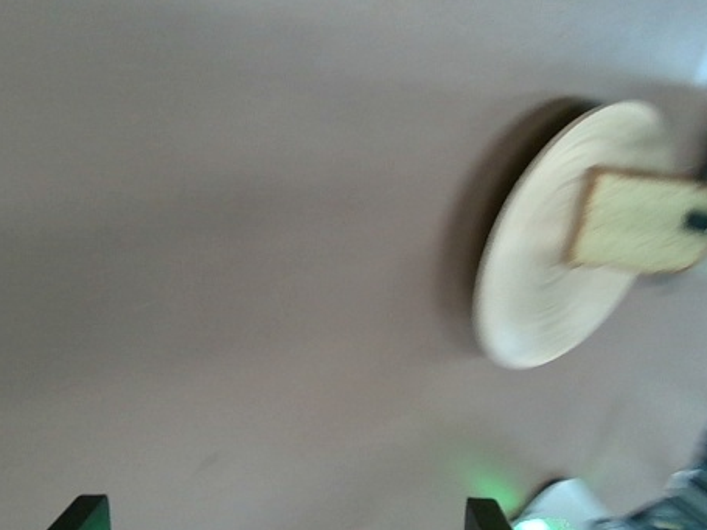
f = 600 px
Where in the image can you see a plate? column 538, row 282
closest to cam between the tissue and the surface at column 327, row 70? No tissue in view
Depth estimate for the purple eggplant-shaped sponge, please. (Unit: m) Not in the image
